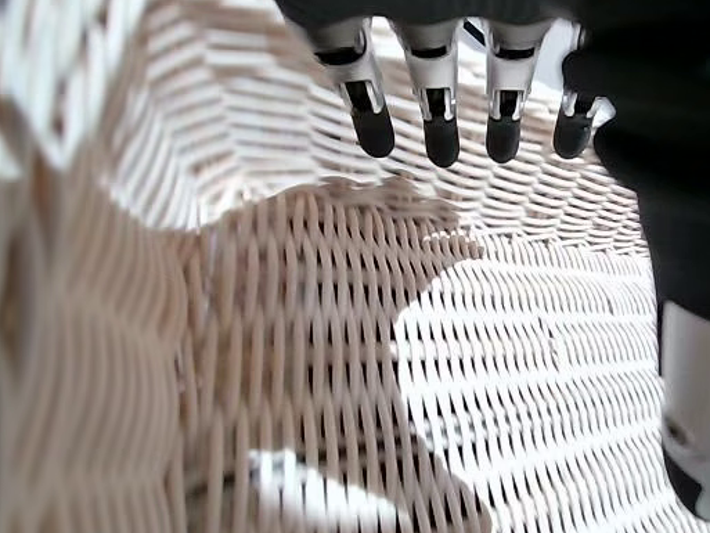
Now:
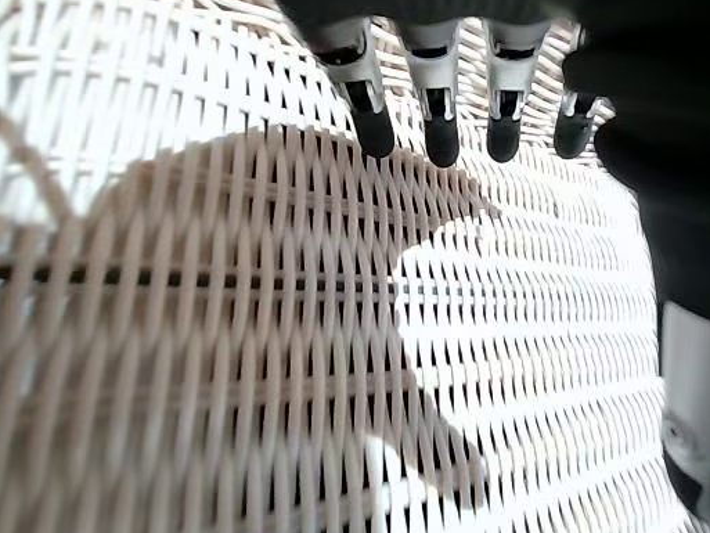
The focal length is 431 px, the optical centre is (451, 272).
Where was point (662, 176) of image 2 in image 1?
on the gripper
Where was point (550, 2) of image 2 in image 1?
on the gripper
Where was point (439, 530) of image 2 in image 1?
out of view
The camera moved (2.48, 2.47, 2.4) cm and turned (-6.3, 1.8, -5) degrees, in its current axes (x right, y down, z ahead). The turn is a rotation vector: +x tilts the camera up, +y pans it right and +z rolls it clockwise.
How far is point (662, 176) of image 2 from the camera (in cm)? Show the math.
In image 1: it moves with the camera, so can't triangulate
Estimated depth ≈ 5.6 cm
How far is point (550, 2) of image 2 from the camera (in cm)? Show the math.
In image 1: it moves with the camera, so can't triangulate
Estimated depth ≈ 5.8 cm
